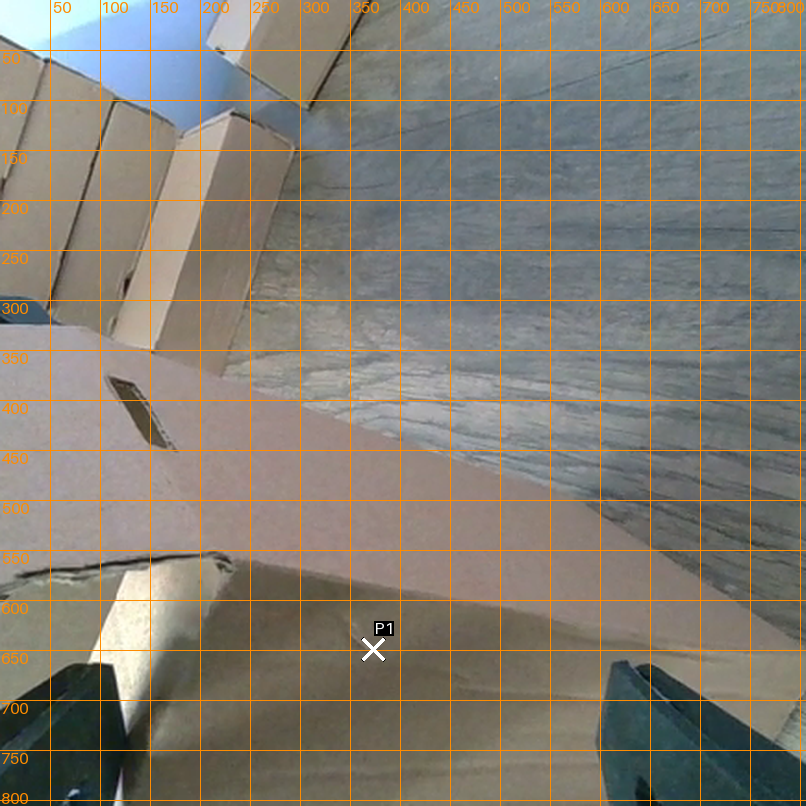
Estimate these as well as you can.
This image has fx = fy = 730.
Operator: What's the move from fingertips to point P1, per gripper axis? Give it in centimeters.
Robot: 0.2 centimeters to the right, 0.2 centimeters up and 0.9 centimeters forward.
